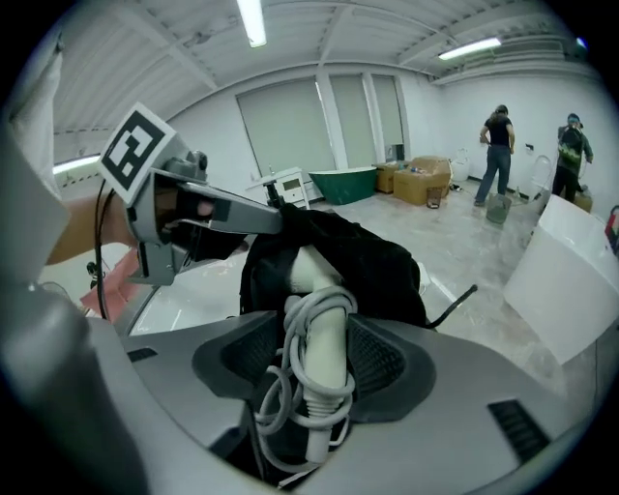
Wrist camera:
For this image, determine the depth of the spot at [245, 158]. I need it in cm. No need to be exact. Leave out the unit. 244
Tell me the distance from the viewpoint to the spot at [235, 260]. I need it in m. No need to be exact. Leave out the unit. 0.39
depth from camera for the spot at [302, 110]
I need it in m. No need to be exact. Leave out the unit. 2.25
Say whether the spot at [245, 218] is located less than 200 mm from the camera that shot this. Yes
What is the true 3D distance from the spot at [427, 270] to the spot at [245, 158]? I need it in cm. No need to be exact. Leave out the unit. 320
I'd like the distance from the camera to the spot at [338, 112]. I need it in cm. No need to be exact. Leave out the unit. 227
